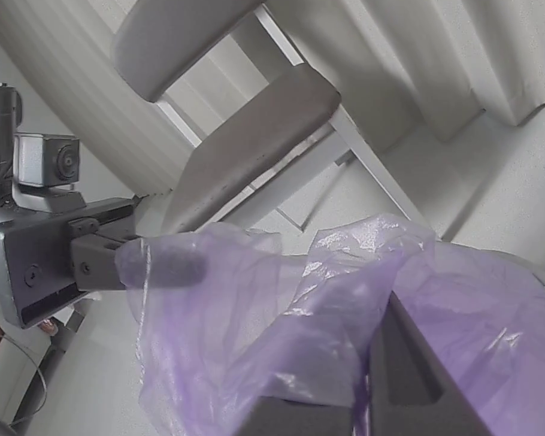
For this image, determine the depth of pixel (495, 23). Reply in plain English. 17.0 inches.
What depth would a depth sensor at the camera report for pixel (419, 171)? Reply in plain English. I'd estimate 31.0 inches.
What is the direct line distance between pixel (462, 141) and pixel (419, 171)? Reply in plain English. 5.9 inches
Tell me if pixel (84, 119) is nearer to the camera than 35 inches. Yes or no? no
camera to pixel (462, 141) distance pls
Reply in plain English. 28.3 inches.
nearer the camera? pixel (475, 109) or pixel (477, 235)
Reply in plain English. Pixel (477, 235) is closer to the camera.
